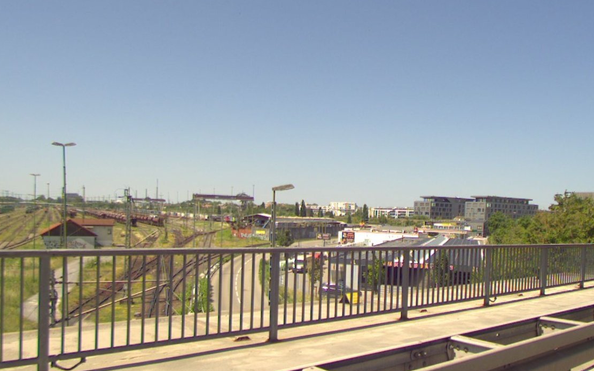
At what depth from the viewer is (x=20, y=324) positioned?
41.4 m

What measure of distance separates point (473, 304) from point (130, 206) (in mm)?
48766

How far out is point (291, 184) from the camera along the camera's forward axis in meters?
19.3

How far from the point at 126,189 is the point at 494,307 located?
49.1 meters

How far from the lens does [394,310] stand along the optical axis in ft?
23.0

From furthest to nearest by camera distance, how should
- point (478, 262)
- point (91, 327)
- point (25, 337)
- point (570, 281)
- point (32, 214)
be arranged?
point (32, 214)
point (91, 327)
point (25, 337)
point (570, 281)
point (478, 262)

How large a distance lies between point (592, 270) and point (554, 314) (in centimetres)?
531

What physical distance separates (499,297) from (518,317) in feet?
7.07

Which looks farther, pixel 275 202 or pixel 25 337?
pixel 25 337

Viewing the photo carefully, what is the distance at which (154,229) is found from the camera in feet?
174

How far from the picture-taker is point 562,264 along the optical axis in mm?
11042

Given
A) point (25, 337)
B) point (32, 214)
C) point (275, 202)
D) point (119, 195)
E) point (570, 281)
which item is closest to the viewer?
point (570, 281)

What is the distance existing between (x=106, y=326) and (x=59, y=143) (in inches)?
785

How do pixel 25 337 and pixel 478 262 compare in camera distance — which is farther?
pixel 25 337

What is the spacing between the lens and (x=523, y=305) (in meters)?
8.75

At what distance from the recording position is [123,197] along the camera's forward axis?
5308 cm

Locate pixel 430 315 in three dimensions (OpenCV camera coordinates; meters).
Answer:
(1.92, 1.80, 7.48)

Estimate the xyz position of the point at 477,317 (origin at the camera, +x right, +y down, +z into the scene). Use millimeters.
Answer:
(2585, 1822, 7435)

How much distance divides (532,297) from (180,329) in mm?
36170

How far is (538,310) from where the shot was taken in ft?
27.2

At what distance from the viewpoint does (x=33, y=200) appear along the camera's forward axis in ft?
200

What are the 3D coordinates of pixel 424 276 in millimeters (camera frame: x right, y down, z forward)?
(1830, 1264, 7492)

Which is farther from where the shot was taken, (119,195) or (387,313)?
(119,195)
